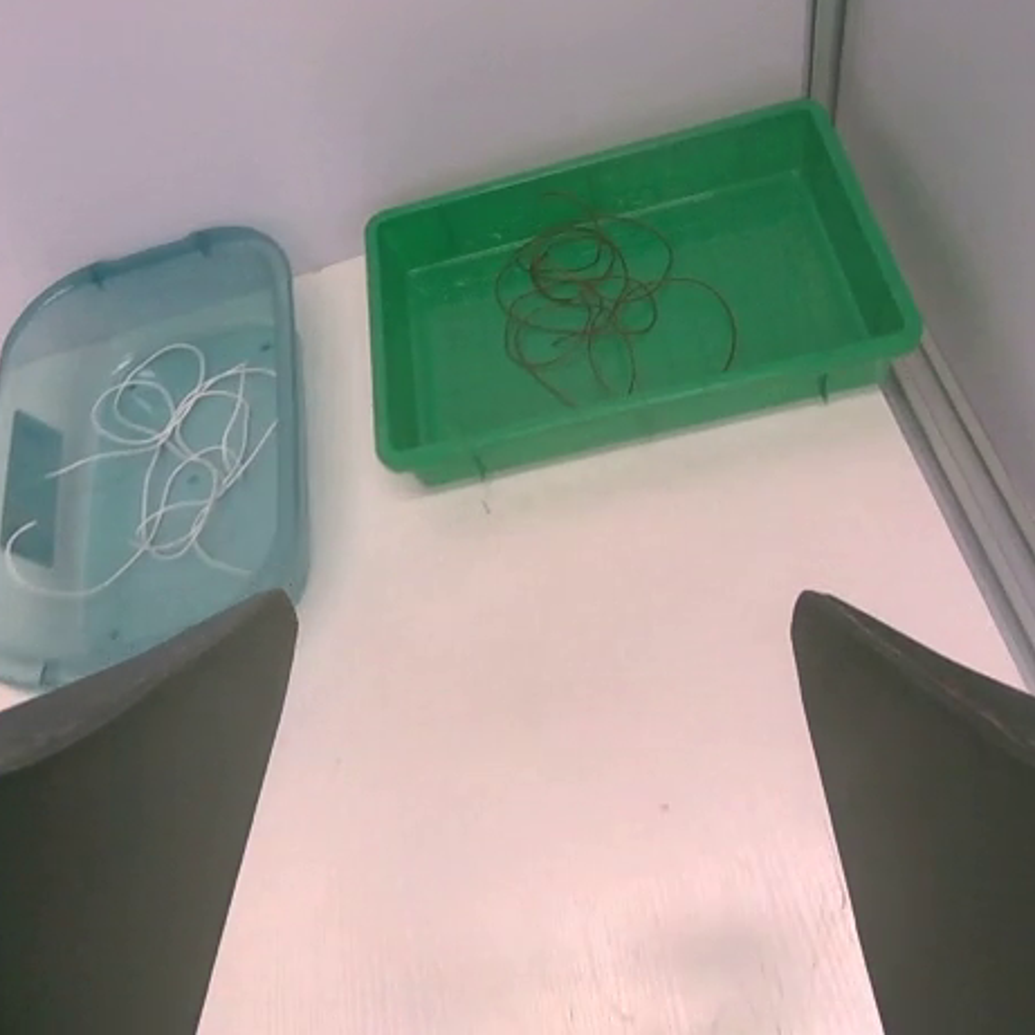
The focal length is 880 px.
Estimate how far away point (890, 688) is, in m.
0.107
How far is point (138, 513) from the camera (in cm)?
70.0
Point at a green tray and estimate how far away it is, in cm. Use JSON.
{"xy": [753, 198], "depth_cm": 72.8}
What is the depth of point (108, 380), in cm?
76.5
